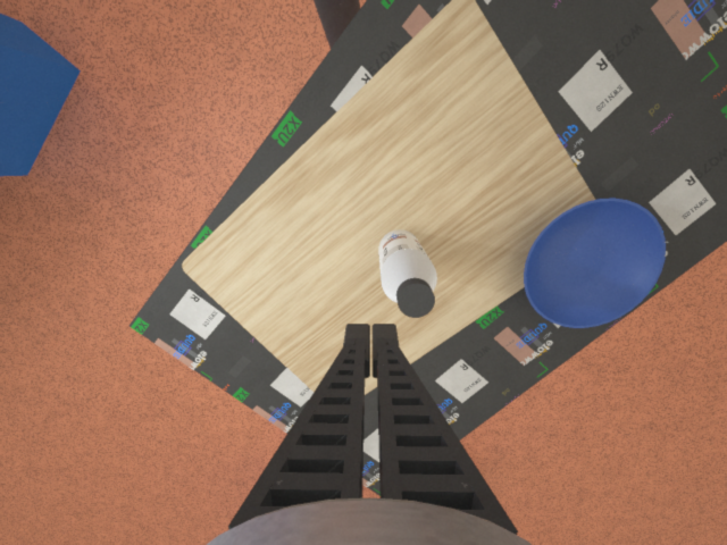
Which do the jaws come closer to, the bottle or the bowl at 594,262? the bottle
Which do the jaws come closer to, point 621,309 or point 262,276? point 262,276
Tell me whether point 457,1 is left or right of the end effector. right
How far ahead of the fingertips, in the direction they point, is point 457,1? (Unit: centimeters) 27.8 cm
